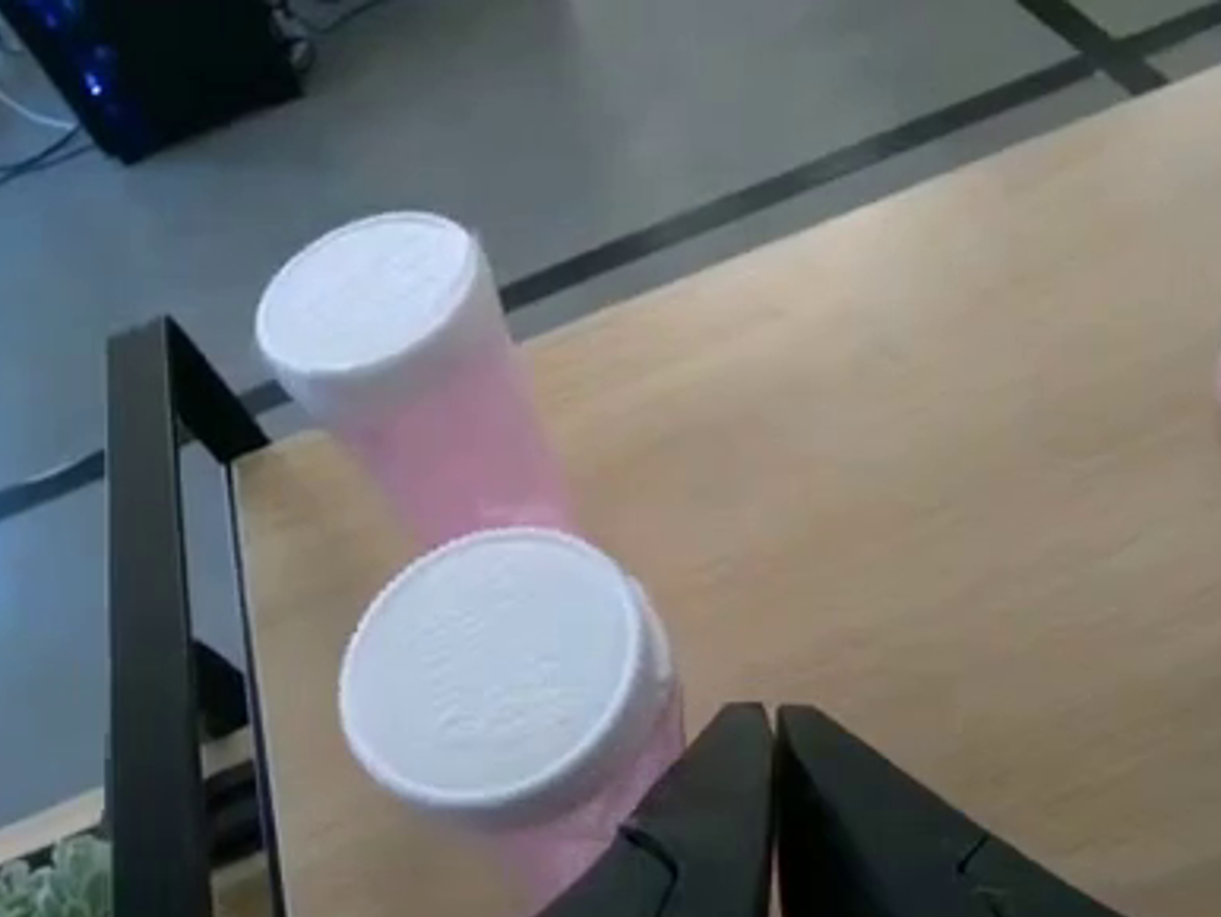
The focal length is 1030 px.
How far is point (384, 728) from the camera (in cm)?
8.1
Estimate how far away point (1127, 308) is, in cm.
17.1
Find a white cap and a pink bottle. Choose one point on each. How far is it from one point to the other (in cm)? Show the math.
White cap: at (507, 662), depth ≈ 8.3 cm
Pink bottle: at (387, 346), depth ≈ 10.7 cm
Offset in the image plane ≈ 3.5 cm
Depth offset = 10.7 - 8.3 = 2.4 cm
Total distance = √(offset in the image plane² + depth offset²) = √(3.5² + 2.4²) = 4.2 cm
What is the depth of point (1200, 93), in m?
0.195
